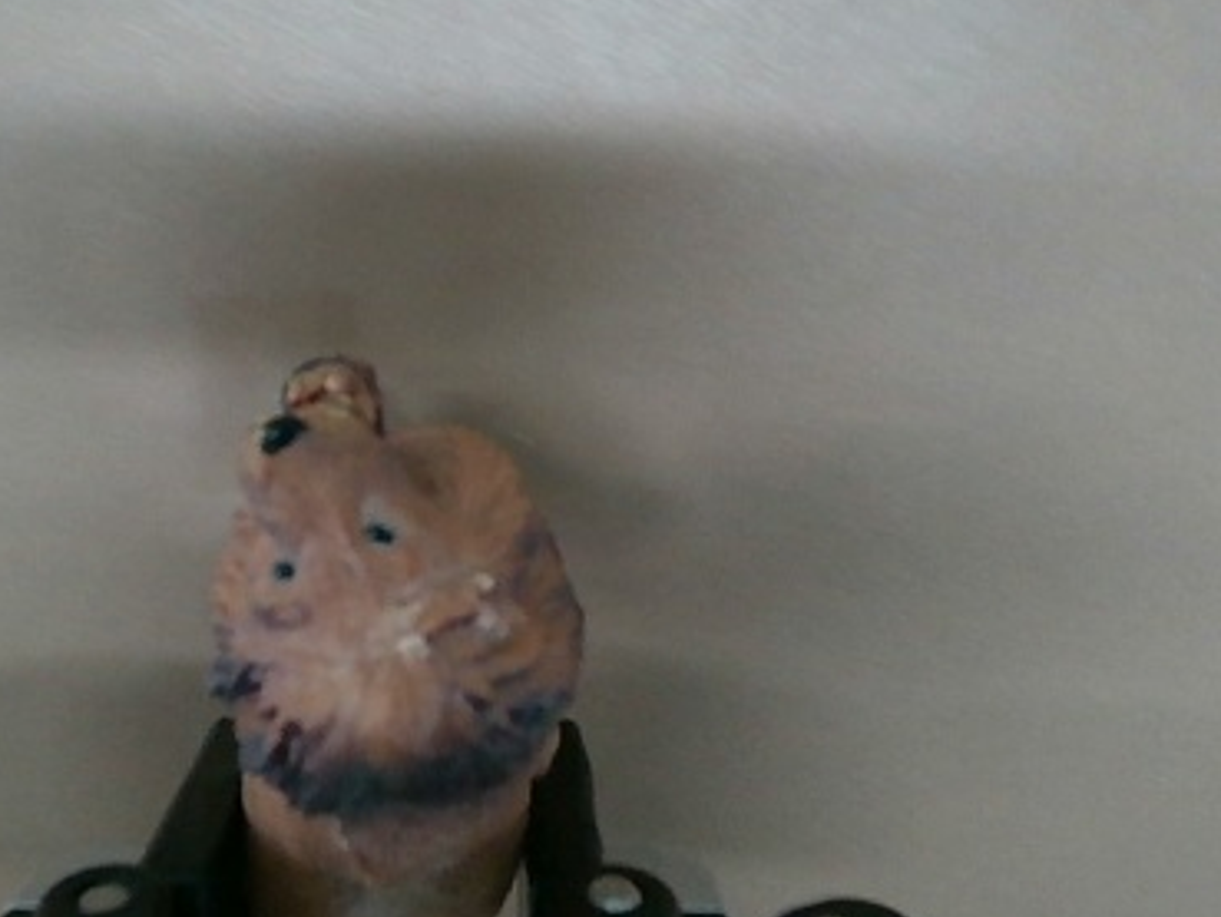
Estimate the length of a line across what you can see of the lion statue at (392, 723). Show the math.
True size: about 2.8 cm
Opposite edges: (233, 723), (560, 723)
Apparent size = 560 - 233 = 327 px
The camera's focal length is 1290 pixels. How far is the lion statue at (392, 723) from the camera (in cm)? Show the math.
Depth = focal length * true size / apparent size = 1290 * 2.8 / 327 = 11.0 cm
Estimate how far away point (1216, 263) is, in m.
0.173
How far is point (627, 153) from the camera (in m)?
0.170
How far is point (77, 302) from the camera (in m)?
0.174
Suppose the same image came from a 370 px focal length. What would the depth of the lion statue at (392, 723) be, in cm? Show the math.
Depth = focal length * true size / apparent size = 370 * 2.8 / 327 = 3.2 cm
